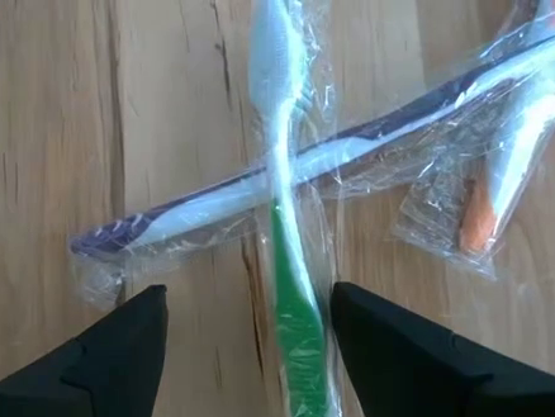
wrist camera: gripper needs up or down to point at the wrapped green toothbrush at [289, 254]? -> Up
